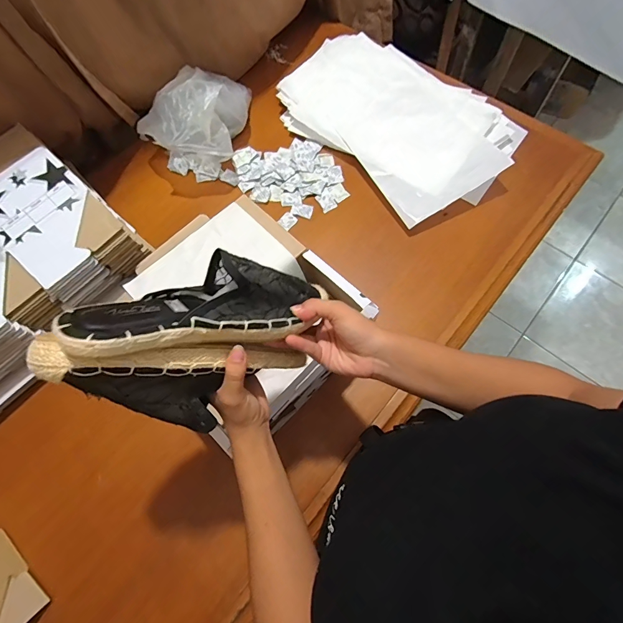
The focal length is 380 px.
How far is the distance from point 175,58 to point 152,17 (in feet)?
0.256

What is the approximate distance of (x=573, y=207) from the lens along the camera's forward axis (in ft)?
5.331

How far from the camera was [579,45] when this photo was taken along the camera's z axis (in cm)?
94.8

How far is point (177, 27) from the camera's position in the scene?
69.4 centimetres

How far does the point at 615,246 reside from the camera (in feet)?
5.212

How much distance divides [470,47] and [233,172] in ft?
4.478

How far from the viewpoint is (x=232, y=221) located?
599mm

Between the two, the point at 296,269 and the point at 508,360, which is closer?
the point at 508,360

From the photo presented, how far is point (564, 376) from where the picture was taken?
37.8 centimetres

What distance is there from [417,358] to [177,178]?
0.638 metres

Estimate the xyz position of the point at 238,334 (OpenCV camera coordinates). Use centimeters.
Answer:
(-6.5, 2.1, 34.0)

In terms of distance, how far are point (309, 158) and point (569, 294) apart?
124.4 centimetres

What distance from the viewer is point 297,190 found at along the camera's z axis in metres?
0.741

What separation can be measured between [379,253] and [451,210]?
0.165 meters

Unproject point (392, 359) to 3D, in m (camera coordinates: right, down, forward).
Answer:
(0.080, 0.047, 0.372)

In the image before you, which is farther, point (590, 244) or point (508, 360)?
point (590, 244)

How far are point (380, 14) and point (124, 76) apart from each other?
2.265ft

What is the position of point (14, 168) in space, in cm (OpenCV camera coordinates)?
(-45.6, -22.0, 58.4)

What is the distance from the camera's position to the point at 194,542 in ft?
1.749

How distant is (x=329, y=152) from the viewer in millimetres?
768

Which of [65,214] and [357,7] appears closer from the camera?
[65,214]

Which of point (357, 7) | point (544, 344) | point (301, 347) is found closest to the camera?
point (301, 347)

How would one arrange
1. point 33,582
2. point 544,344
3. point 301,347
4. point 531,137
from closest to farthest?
point 301,347 → point 33,582 → point 531,137 → point 544,344
